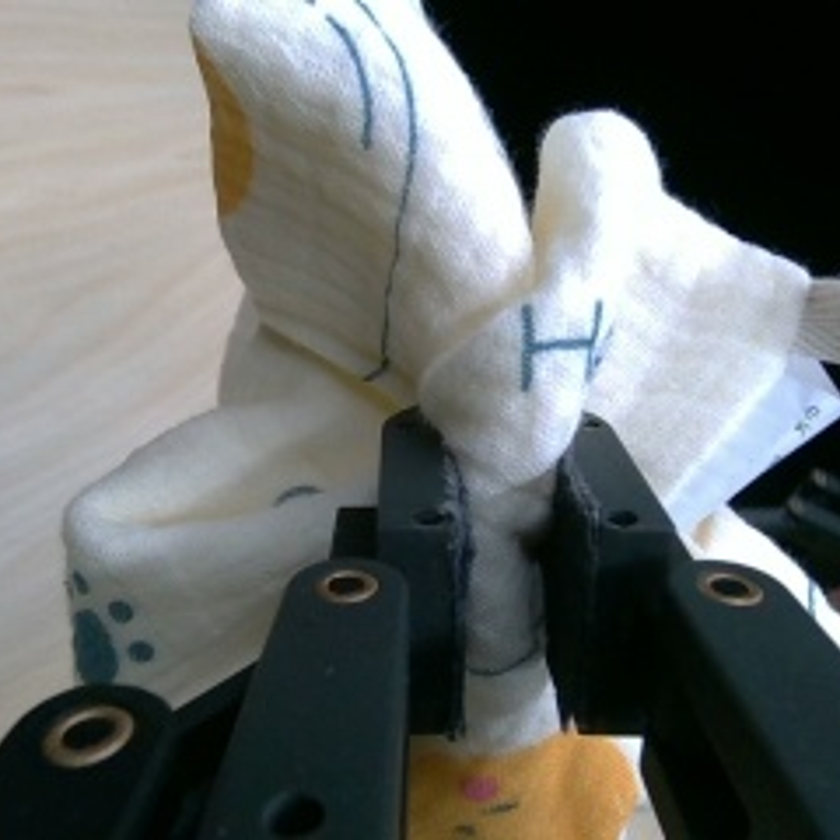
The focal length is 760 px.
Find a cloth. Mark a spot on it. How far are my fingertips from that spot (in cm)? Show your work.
Where the fingertips would meet: pixel (488, 470), depth ≈ 11.4 cm
Cloth: pixel (470, 306), depth ≈ 9.2 cm
Forward = object depth − fingertip depth = 9.2 − 11.4 = -2.2 cm
Right of the fingertips ≈ -0.4 cm
Down from the fingertips ≈ -2.1 cm
Distance = √(forward² + right² + down²) = √((-2.2)² + (-0.4)² + (-2.1)²) = 3.1 cm
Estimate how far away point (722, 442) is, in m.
0.115
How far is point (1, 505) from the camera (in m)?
0.250
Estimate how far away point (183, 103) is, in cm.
43.4
